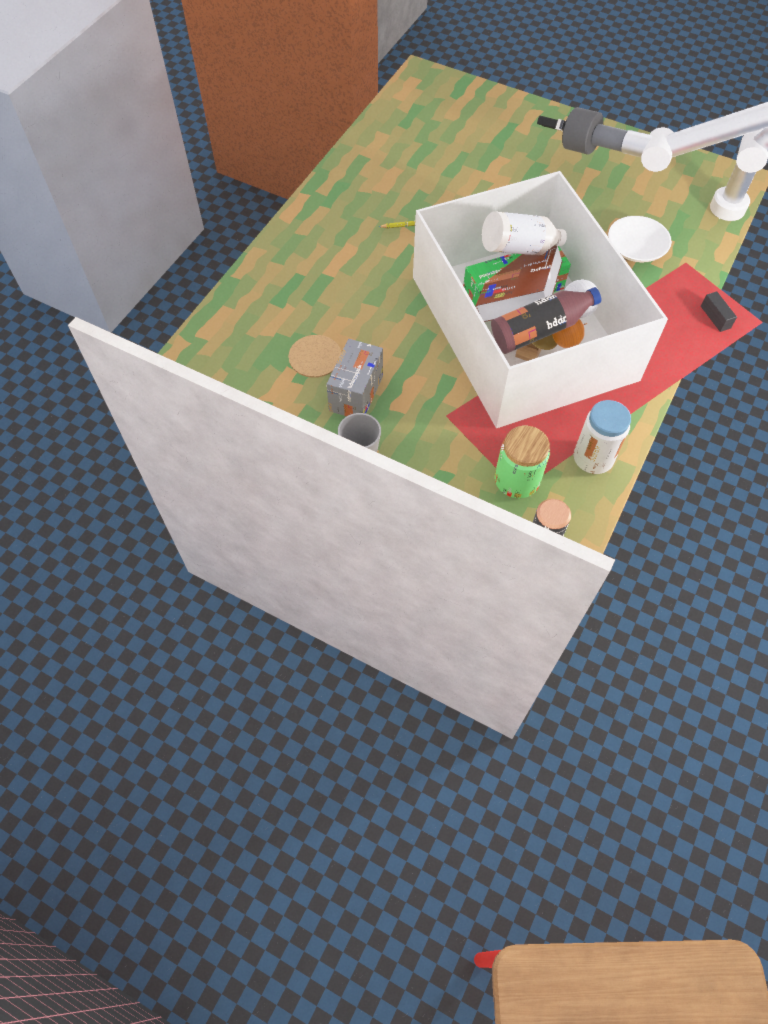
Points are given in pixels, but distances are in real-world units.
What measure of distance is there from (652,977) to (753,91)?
3138 millimetres

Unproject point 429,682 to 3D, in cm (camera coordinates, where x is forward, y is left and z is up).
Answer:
(192.9, -10.6, -39.9)

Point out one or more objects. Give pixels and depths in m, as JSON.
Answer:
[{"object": "bottle", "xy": [542, 318], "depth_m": 1.395}, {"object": "book", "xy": [519, 284], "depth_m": 1.515}]

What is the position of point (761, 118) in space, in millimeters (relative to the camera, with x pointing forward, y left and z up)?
(1555, -711, 741)

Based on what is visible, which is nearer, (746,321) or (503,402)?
(503,402)

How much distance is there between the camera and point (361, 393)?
1441mm

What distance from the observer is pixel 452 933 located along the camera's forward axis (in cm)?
177.0

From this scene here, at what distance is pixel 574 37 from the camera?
10.880 feet

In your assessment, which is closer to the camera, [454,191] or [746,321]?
[746,321]

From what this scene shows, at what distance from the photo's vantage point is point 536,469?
135.1 cm

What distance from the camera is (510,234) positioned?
148.7cm

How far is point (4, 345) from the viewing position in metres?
2.542

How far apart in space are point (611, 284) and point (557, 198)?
0.744 feet

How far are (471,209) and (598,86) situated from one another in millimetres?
2013

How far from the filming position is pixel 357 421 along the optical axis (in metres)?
1.418

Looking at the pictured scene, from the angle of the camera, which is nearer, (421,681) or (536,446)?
(536,446)

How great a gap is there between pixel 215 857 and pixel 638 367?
1.375 m

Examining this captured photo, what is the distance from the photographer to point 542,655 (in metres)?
1.477
